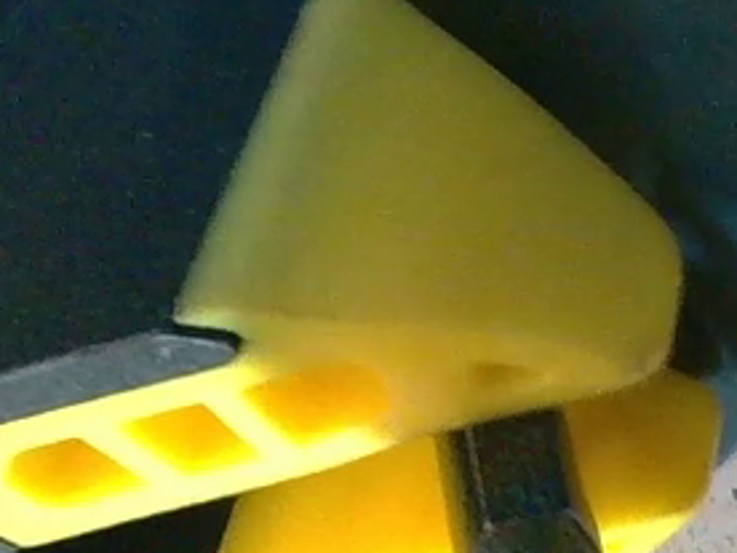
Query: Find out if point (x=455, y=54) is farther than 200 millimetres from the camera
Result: no
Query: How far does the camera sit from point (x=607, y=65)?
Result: Roughly 93 millimetres from the viewpoint.
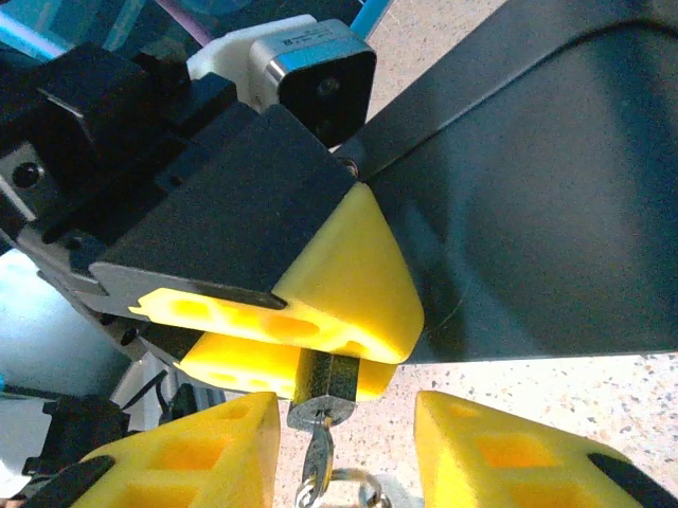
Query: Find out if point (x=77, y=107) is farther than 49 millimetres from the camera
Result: yes
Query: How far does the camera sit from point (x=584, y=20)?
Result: Roughly 66 millimetres from the viewpoint.
